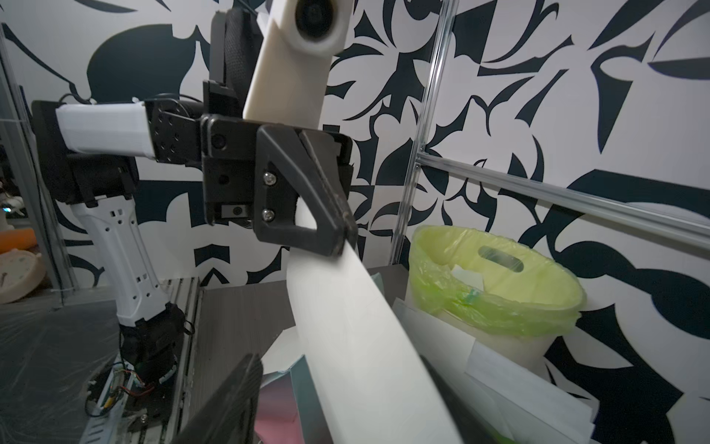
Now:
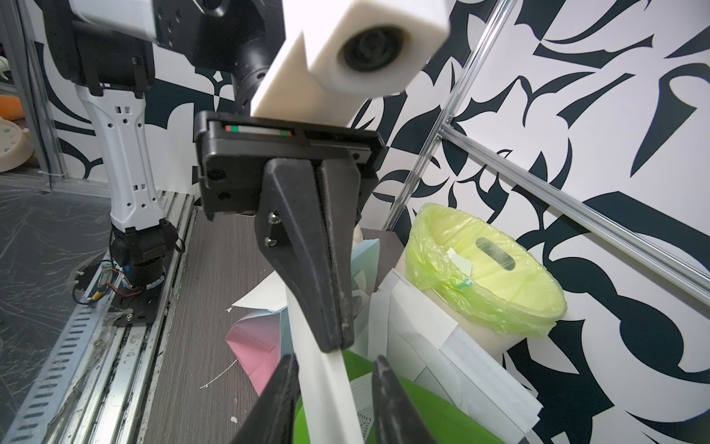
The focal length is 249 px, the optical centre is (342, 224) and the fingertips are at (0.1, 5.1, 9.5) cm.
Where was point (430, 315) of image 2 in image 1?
[447, 337]
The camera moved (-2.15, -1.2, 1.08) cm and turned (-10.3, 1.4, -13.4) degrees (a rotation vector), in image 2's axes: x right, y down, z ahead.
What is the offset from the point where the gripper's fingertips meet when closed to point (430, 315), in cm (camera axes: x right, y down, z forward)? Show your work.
Match in image 1: (447, 337)
Lens distortion: small
Corrected for the turn = (447, 337) rotated by (10.3, -1.4, 13.4) degrees = (411, 305)
Parallax in x = 411 - 430 = -19 px
Pixels from centre = 411 - 342 = 69 px
Depth = (focal length * move right - pixels from centre * move ahead) / parallax = (249 * (-2.15) - 69 * 1.08) / (-19) = (-535.35 - 74.52) / (-19) = -609.87 / (-19) = 32.1 cm
Right of the camera ~ 11.5 cm
Down from the camera ~ 11.0 cm
From the fingertips = (right, down, depth) - fingertips = (11.5, 11.0, 32.1) - (0.1, 5.1, 9.5) = (11.4, 5.9, 22.6) cm
Would closing now pinch that exact spot? no
